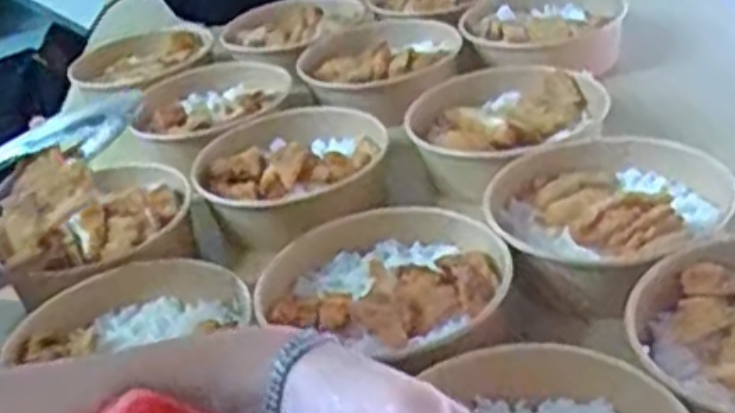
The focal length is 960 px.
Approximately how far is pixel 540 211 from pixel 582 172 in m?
0.045

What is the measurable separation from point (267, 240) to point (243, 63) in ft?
0.869

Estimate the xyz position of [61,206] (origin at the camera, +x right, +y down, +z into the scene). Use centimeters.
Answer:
(-17.2, 0.0, 53.9)

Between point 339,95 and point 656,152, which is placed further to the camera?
point 339,95

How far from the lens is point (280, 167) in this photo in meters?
0.705

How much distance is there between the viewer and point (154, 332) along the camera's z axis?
0.578 meters

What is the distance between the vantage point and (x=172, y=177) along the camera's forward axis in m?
0.712

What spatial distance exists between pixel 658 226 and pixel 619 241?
2.3 centimetres

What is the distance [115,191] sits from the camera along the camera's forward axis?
28.28 inches

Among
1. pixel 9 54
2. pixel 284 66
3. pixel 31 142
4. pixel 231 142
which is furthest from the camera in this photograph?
pixel 9 54

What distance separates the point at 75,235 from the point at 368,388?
452mm

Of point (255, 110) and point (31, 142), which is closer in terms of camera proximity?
point (31, 142)

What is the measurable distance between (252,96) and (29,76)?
1569 mm

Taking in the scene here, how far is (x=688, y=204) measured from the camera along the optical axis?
587 millimetres

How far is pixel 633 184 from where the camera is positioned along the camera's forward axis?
24.39 inches

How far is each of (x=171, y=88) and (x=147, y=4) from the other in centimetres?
24.6

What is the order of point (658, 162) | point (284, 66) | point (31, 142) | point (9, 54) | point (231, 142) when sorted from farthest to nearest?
point (9, 54)
point (284, 66)
point (231, 142)
point (658, 162)
point (31, 142)

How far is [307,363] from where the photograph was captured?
0.289 metres

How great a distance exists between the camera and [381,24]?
889mm

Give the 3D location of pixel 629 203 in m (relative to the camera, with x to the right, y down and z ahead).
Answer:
(0.154, -0.002, 0.568)

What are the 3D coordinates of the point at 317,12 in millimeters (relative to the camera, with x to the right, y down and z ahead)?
(-50, -195, 967)

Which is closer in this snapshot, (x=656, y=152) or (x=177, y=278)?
(x=177, y=278)

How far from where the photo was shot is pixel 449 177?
70.8 centimetres
